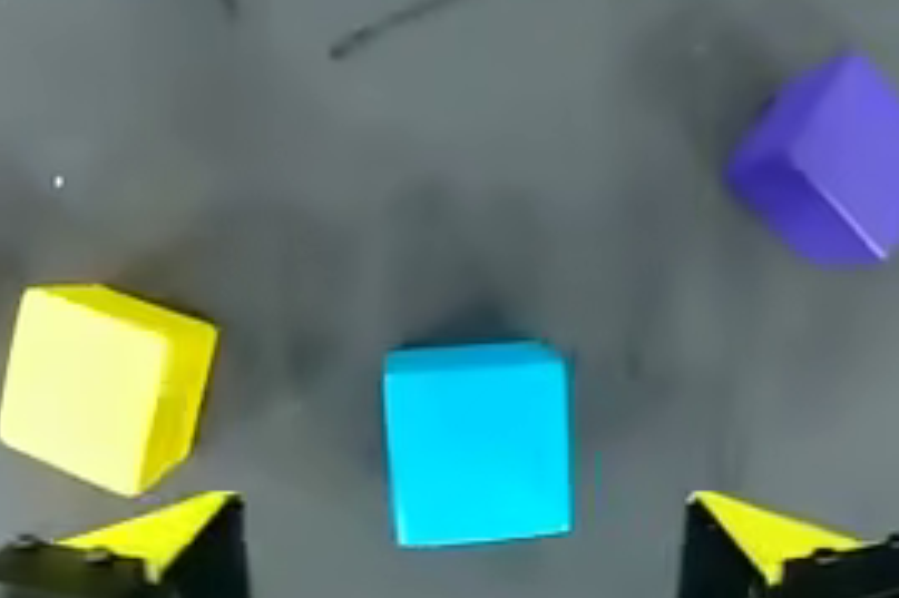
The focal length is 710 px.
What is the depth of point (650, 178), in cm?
14.5
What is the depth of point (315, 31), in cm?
14.0
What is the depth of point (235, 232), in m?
0.14
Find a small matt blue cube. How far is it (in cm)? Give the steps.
Position in the image: (479, 412)
Opposite edges: (389, 450), (569, 438)
Size in pixels = sqrt((569 - 389)^2 + (450 - 438)^2) = 180 px
Real size: about 2.9 cm
Distance from the camera = focal length * real size / size in pixels = 710 * 2.9 / 180 = 11.4 cm
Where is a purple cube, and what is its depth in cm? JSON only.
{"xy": [837, 162], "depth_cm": 11.9}
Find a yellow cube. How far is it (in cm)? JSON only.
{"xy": [108, 369], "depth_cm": 10.4}
